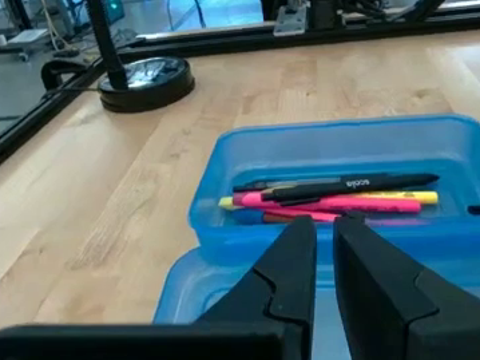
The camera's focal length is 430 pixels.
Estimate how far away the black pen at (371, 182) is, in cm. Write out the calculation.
Actual span ≈ 13.9 cm
Edge pixels: (262, 198), (433, 174)
Span in the image = √((433 − 262)² + (198 − 174)²) = 173 px
Depth = focal length × actual span ÷ span in the image = 430 × 13.9 ÷ 173 = 34.5 cm
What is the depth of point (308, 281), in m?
0.071
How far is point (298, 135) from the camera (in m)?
0.378
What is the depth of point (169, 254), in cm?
31.6
